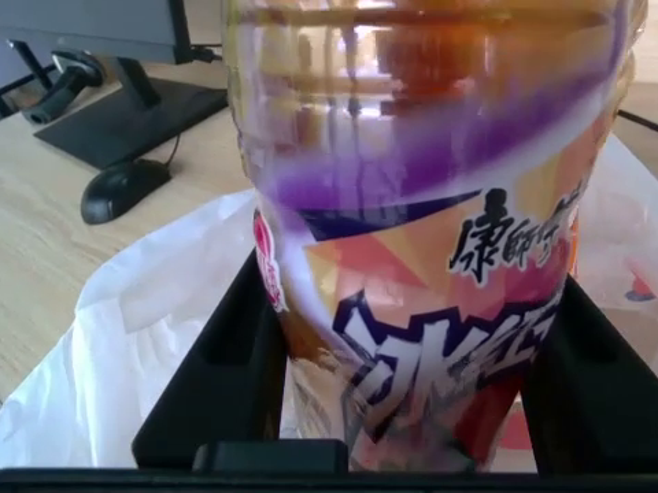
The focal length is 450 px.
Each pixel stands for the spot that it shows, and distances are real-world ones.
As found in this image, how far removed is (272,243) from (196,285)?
0.160 meters

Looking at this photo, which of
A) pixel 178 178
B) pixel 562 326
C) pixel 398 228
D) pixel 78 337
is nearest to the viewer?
pixel 398 228

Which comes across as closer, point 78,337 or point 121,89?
point 78,337

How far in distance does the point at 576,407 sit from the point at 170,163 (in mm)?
456

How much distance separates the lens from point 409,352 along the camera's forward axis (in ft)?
0.238

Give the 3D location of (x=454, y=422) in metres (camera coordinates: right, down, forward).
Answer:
(0.024, 0.033, 0.083)

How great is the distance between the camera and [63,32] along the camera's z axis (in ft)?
1.710

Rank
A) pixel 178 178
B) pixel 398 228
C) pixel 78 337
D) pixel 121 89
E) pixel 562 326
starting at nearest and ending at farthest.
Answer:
pixel 398 228 → pixel 562 326 → pixel 78 337 → pixel 178 178 → pixel 121 89

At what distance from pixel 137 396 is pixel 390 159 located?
0.162 meters

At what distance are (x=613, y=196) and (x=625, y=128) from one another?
7.01 inches

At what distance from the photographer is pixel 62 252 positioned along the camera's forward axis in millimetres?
397

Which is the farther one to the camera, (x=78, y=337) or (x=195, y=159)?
(x=195, y=159)

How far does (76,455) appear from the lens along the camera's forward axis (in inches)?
5.95

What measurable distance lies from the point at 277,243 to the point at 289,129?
0.020m

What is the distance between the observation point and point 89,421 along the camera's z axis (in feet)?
0.514

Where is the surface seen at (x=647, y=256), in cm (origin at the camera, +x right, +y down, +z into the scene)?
(13.5, 0.4, 18.0)

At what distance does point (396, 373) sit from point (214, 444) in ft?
0.099

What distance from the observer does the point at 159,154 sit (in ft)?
1.608

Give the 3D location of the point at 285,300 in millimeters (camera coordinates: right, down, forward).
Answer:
(-7, 10, 80)

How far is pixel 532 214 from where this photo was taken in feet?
0.200

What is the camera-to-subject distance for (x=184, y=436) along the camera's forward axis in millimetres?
70

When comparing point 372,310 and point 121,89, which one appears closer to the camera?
point 372,310

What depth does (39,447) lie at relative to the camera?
15.4 cm
